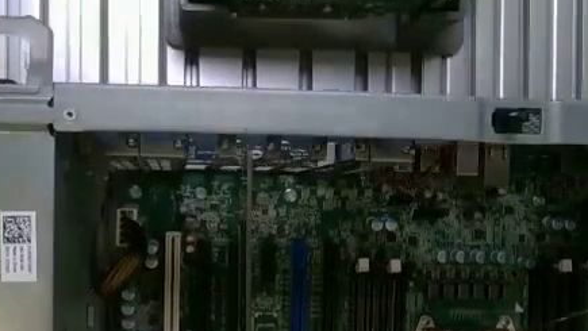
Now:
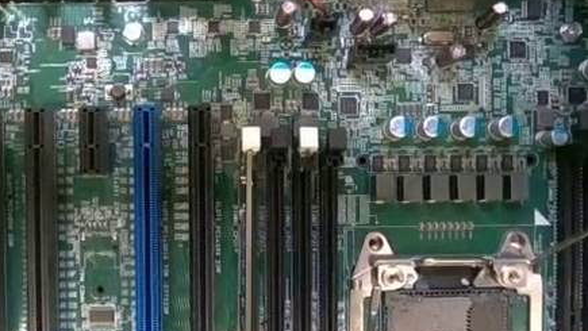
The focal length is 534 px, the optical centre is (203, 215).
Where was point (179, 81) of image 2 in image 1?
[315, 224]
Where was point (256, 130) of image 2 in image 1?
[366, 260]
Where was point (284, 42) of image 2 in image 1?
[377, 202]
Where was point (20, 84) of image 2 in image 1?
[222, 223]
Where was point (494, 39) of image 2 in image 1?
[495, 204]
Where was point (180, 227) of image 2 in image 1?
[314, 310]
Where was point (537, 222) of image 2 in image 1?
[516, 310]
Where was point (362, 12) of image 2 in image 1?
[425, 191]
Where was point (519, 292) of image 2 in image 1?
out of view
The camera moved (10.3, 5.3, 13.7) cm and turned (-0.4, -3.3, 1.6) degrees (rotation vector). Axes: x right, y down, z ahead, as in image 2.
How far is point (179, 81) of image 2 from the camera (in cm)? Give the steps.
Match in image 1: (315, 224)
Lens distortion: small
Without the rotation = (315, 224) rotated by (0.4, 3.3, -1.6) degrees = (348, 217)
Shift in x = 348 - 179 = 169 px
Pixels from centre = 348 - 203 = 145 px
Depth = (focal length * move right - pixels from centre * move ahead) / shift = (534 * 10.3 - 145 * 13.7) / 169 = (5500.2 - 1986.5) / 169 = 3513.7 / 169 = 20.8 cm
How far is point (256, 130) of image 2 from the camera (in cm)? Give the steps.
Match in image 1: (366, 260)
Lens distortion: small
Without the rotation = (366, 260) rotated by (0.4, 3.3, -1.6) degrees = (401, 252)
Shift in x = 401 - 256 = 145 px
Pixels from centre = 401 - 203 = 198 px
Depth = (focal length * move right - pixels from centre * move ahead) / shift = (534 * 10.3 - 198 * 13.7) / 145 = (5500.2 - 2712.6) / 145 = 2787.6 / 145 = 19.2 cm
